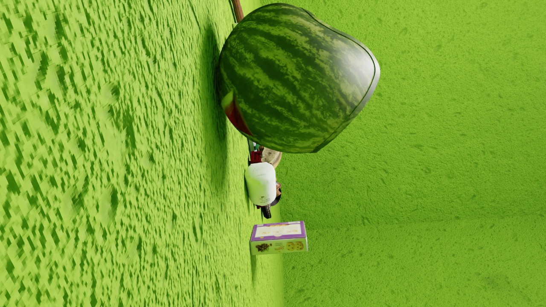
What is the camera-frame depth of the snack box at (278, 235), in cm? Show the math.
Edges: (249, 240), (307, 236)
Actual size parallel to the image plane ≈ 15.3 cm
Size in the image = sqrt((307 - 249)^2 + (240 - 236)^2) = 58 px
Focal length ≈ 390 px
Distance from the camera = focal length * actual size / size in the image = 390 * 15.3 / 58 = 102.9 cm
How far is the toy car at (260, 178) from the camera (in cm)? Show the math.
Edges: (256, 150), (265, 213)
Actual size parallel to the image plane ≈ 18.4 cm
Size in the image = sqrt((265 - 256)^2 + (213 - 150)^2) = 64 px
Distance from the camera = focal length * actual size / size in the image = 390 * 18.4 / 64 = 112.1 cm
